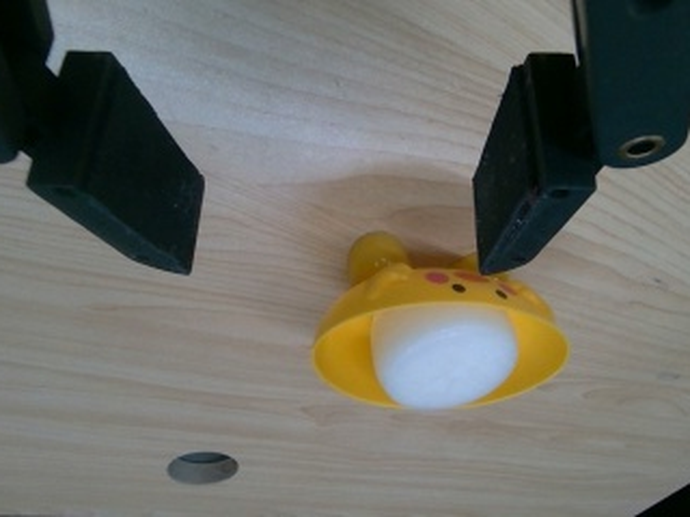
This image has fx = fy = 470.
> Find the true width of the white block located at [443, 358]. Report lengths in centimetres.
6.3
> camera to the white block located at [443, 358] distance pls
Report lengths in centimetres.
19.7
